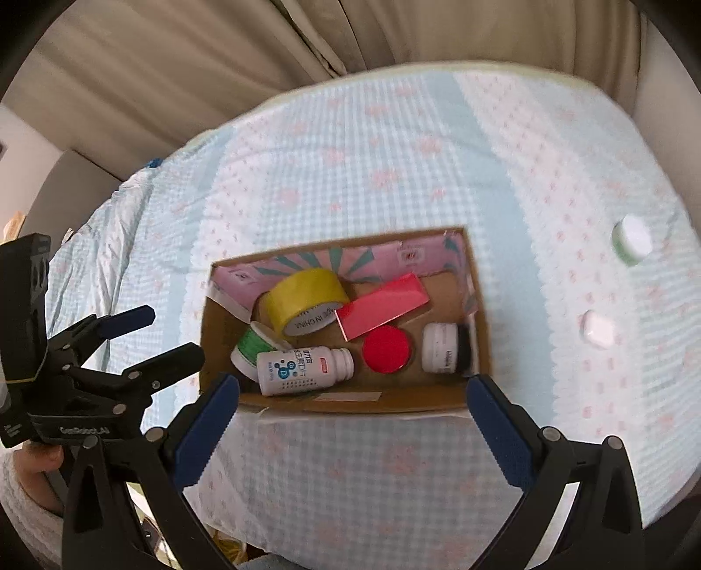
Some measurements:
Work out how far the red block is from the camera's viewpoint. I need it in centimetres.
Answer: Approx. 29.4 cm.
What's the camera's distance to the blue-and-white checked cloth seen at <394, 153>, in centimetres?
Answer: Approx. 40.2 cm.
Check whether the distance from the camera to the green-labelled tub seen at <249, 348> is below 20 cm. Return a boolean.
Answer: False
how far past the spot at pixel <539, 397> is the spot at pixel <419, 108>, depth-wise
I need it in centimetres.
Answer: Approx. 17.4 cm.
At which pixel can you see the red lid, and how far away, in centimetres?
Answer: <386, 349>, 28.2 cm
